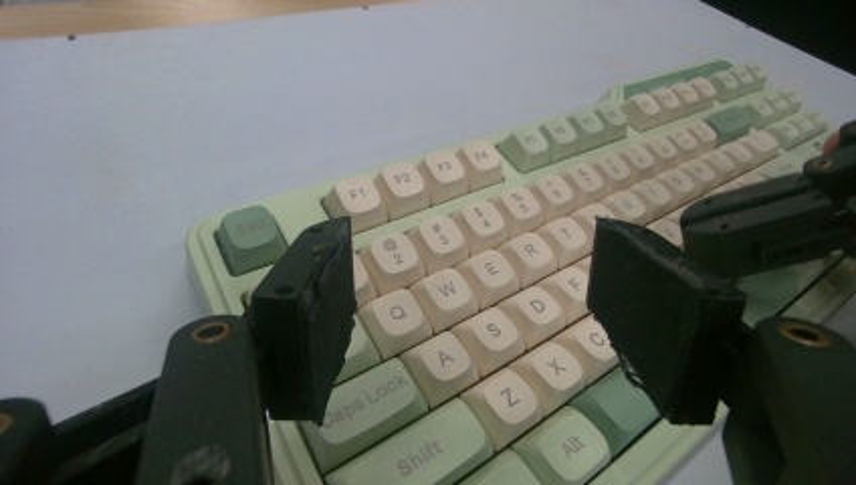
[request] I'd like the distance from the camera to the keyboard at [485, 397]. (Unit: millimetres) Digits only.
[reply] 122
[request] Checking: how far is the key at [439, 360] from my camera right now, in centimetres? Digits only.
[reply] 12.6
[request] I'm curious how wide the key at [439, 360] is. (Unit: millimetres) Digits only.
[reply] 17
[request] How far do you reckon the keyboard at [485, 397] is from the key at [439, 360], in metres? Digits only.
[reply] 0.016
